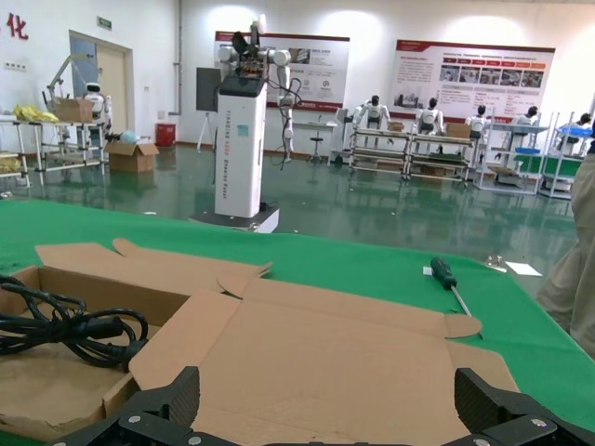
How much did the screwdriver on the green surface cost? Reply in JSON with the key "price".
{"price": "can't tell from the photo"}

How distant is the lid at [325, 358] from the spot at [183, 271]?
320 mm.

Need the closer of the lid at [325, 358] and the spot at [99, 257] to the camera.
The lid at [325, 358].

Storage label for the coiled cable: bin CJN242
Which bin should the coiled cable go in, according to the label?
Bin CJN242

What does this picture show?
An open cardboard box holding a coiled black cable sits on a green-covered table, with robots and workstations in a large room behind it.

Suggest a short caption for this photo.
Open cardboard box in a robotics workshop

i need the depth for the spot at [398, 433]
275 mm.

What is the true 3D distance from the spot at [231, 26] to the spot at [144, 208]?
4547 mm.

